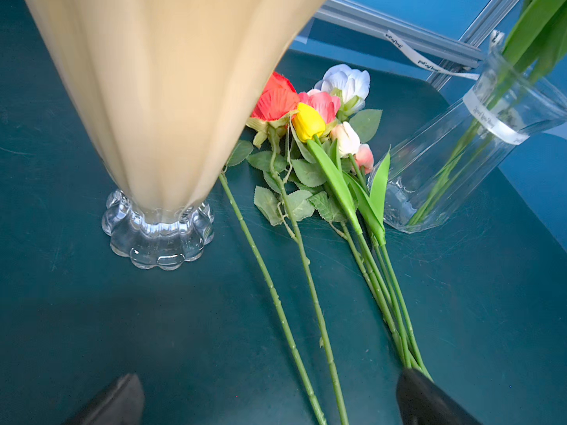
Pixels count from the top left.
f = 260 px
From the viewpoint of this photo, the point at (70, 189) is 20.6 cm away.
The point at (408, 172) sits 31.4 cm from the camera.
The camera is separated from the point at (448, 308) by 31.2 cm.
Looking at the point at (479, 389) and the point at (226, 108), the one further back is the point at (479, 389).
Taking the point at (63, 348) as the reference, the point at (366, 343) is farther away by 8.9 cm.
